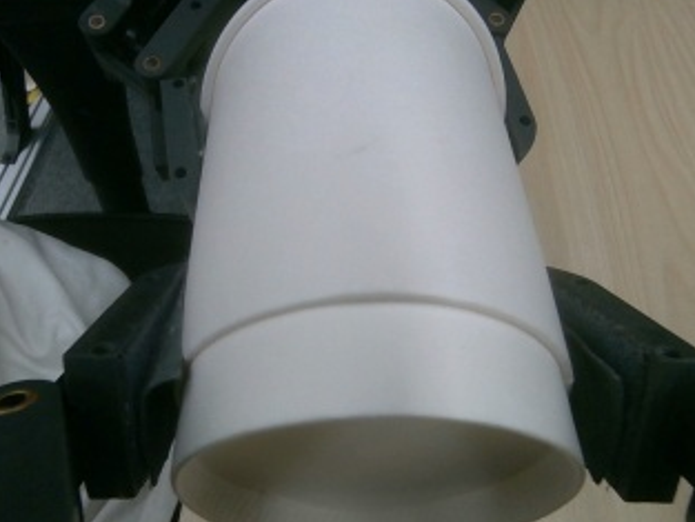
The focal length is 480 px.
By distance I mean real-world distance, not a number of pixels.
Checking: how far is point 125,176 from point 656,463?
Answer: Close to 513 mm.
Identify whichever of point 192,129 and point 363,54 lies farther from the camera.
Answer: Point 192,129 is further.
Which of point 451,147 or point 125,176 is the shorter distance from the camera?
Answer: Point 451,147, I think.
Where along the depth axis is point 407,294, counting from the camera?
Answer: The camera is 62 mm from point 407,294.
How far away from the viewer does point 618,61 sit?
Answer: It's about 358 mm away.
